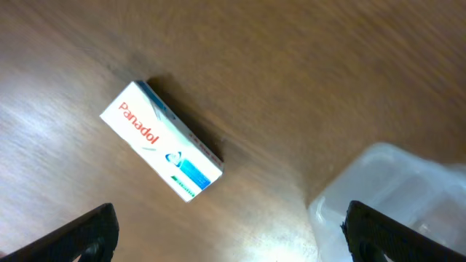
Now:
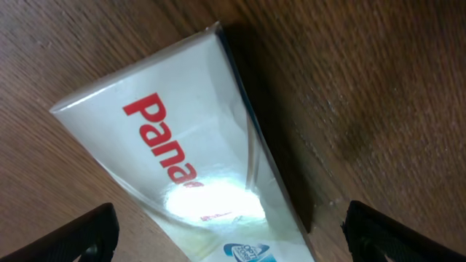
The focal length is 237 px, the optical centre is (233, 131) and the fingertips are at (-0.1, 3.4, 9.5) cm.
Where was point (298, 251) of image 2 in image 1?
[195, 152]
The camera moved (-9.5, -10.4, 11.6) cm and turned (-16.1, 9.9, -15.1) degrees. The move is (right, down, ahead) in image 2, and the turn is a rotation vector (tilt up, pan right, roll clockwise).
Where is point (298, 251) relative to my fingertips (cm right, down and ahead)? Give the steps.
Match in image 1: (195, 152)
Lens distortion: small
With the camera's turn undone = (195, 152) rotated by (16.1, -9.9, 15.1) degrees = (155, 68)
Shift in y = 68 − 251 = -183 px
Pixels from centre = 68 − 131 = -63 px
Depth = (focal length × move down − pixels from centre × move ahead) ÷ shift = (237 × (-10.4) − (-63) × 11.6) ÷ (-183) = (-2464.8 − (-730.8)) ÷ (-183) = -1734 ÷ (-183) = 9.5 cm
Right of the camera = (x − centre x) × depth ÷ focal length = (298 − 233) × 9.5 ÷ 237 = 2.6 cm
Down from the camera = (y − centre y) × depth ÷ focal length = (251 − 131) × 9.5 ÷ 237 = 4.8 cm
From the fingertips = (right, down, depth) − fingertips = (2.6, 4.8, 9.5) − (-0.1, 3.4, 9.5) = (2.7, 1.4, 0.0) cm
If I closed now, would that point be between the fingertips? maybe
